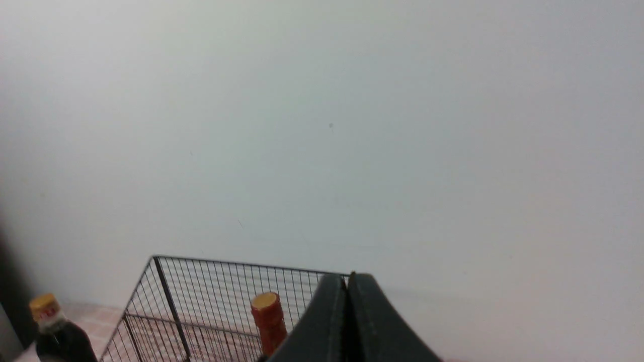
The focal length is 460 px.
[request] The rack at [211, 302] — depth? I need it in cm. Round it.
[reply] Roughly 94 centimeters from the viewpoint.
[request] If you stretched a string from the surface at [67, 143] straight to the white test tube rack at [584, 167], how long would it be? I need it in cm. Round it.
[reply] I can't spot any white test tube rack.
[request] Which is at less depth: the surface at [321, 330] or the surface at [461, 239]?
[reply] That's the surface at [321, 330].
